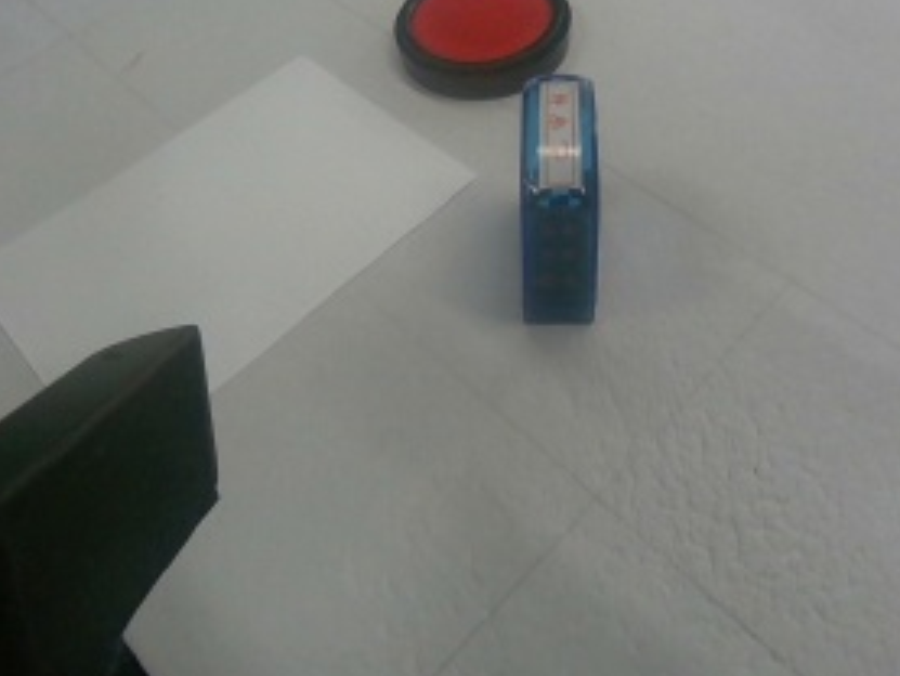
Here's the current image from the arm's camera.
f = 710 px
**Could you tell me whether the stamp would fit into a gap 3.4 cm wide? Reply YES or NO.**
YES

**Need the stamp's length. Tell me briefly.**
Approximately 7.0 cm.

